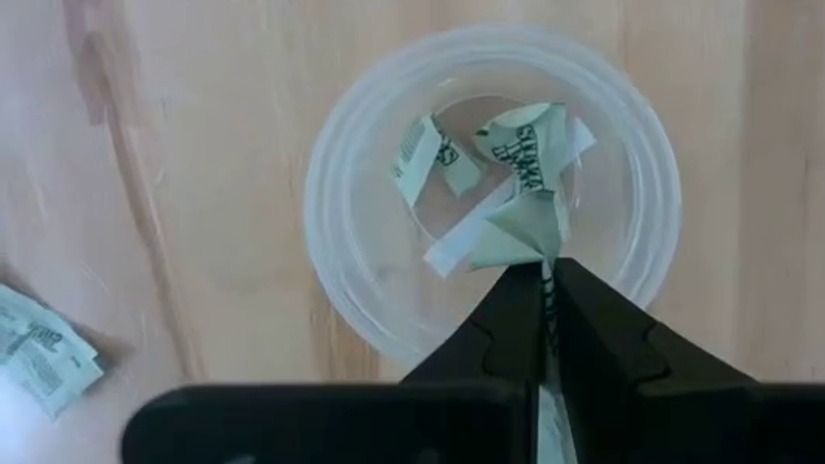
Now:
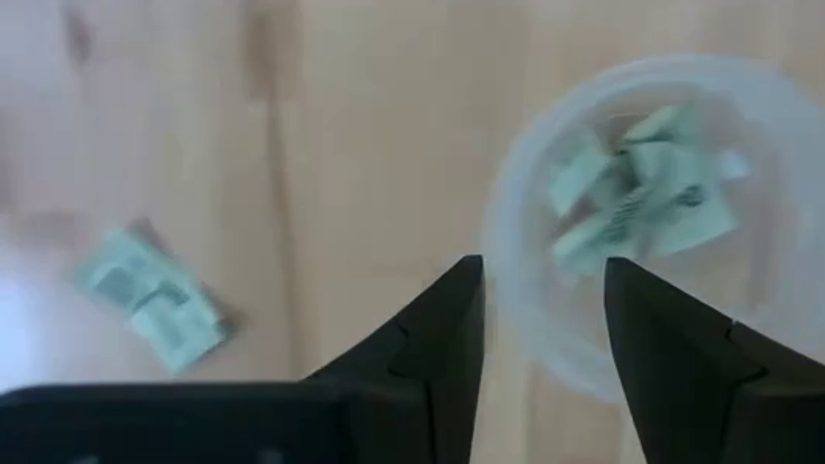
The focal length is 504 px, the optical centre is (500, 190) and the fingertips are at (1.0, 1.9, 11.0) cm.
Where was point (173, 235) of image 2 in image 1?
[34, 274]
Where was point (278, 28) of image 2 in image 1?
[110, 50]
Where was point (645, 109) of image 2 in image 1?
[488, 89]
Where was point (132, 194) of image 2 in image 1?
out of view
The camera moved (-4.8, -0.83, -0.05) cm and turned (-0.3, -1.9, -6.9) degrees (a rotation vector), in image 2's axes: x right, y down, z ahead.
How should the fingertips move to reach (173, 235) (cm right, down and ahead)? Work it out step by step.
In image 1: (34, 274)
Lens distortion: small
Without the rotation = (34, 274) rotated by (0.3, 1.9, 6.9) degrees = (58, 215)
Parallax in x = 58 - 173 = -115 px
Pixels from centre = 58 - 500 = -442 px
Depth = (focal length * move right - pixels from centre * move ahead) / parallax = (504 * (-4.8) - (-442) * (-0.05)) / (-115) = (-2419.2 - 22.1) / (-115) = -2441.3 / (-115) = 21.2 cm
Right of the camera = (x - centre x) * depth / focal length = (173 - 500) * 21.2 / 504 = -13.8 cm
Down from the camera = (y - centre y) * depth / focal length = (235 - 190) * 21.2 / 504 = 1.9 cm
Offset = (right, down, depth) - fingertips = (-13.8, 1.9, 21.2) - (1.0, 1.9, 11.0) = (-14.8, 0.0, 10.2) cm
Between the fingers? no
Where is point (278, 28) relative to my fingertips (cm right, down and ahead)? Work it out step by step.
In image 1: (110, 50)
Lens distortion: small
Without the rotation = (110, 50) rotated by (0.3, 1.9, 6.9) degrees = (155, 7)
Parallax in x = 155 - 278 = -123 px
Pixels from centre = 155 - 500 = -345 px
Depth = (focal length * move right - pixels from centre * move ahead) / parallax = (504 * (-4.8) - (-345) * (-0.05)) / (-123) = (-2419.2 - 17.25) / (-123) = -2436.45 / (-123) = 19.8 cm
Right of the camera = (x - centre x) * depth / focal length = (278 - 500) * 19.8 / 504 = -8.7 cm
Down from the camera = (y - centre y) * depth / focal length = (28 - 190) * 19.8 / 504 = -6.4 cm
Offset = (right, down, depth) - fingertips = (-8.7, -6.4, 19.8) - (1.0, 1.9, 11.0) = (-9.7, -8.3, 8.8) cm
Between the fingers? no
